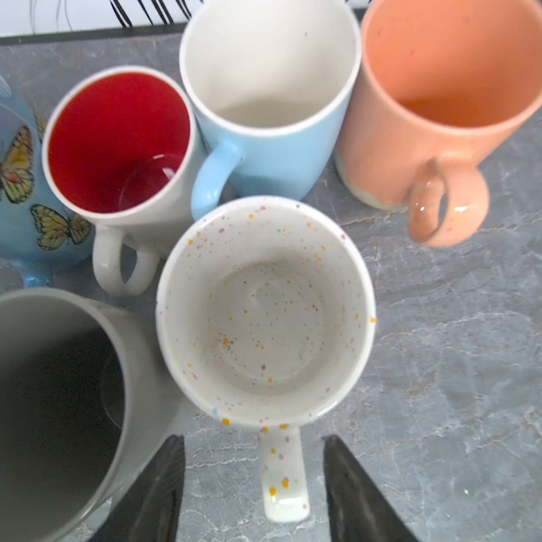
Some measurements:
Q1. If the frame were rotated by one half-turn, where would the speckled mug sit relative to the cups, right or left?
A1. left

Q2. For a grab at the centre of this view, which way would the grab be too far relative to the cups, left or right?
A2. right

